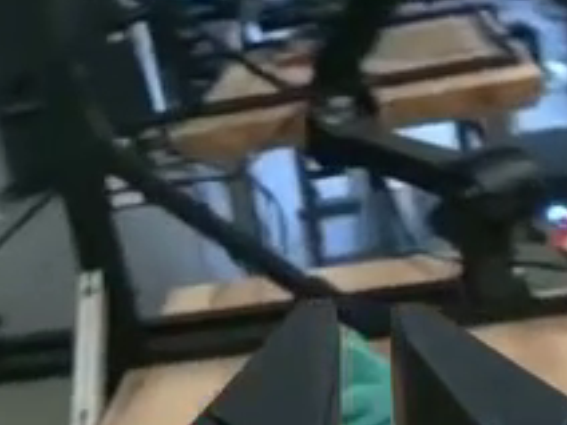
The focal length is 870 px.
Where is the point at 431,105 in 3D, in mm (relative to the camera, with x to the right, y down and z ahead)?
(302, -217, 1749)

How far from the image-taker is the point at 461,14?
244.4 cm

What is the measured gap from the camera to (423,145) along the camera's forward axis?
0.856 m

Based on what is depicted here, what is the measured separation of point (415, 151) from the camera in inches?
33.50

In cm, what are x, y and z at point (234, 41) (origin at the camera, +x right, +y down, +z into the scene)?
(-14.7, -51.9, 262.8)

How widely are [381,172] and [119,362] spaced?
1.053 ft

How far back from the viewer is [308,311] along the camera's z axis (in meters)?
0.103

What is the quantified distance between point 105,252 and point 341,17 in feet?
1.105

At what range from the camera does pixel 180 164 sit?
1838 mm

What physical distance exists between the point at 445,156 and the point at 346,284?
19.9 centimetres

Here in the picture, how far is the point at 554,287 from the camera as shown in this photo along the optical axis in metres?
0.802

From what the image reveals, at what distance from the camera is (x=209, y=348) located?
2.795 ft

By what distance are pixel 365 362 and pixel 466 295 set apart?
0.189 m

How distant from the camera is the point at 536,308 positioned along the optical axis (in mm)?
801

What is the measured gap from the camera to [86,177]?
2.660 ft

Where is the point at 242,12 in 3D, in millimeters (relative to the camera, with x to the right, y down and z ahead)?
(-130, -642, 2770)
